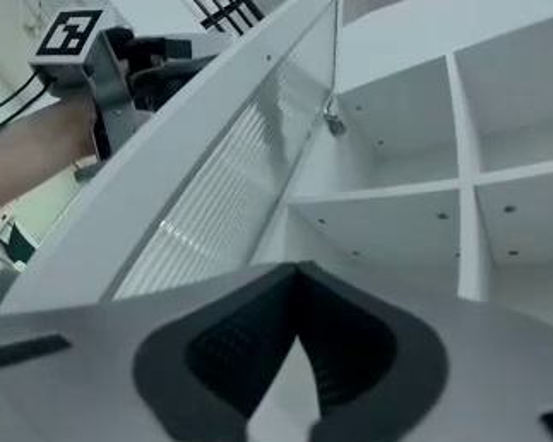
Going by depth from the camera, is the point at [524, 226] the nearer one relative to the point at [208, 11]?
yes

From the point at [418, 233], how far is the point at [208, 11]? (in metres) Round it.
roughly 2.40 m

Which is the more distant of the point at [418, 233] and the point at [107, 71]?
the point at [418, 233]

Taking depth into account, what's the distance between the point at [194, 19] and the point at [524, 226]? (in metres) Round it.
roughly 2.03 m

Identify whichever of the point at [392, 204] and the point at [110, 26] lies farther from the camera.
the point at [392, 204]

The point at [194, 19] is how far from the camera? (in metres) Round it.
roughly 1.40 m

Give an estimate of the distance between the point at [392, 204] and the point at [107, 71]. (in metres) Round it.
roughly 0.34 m

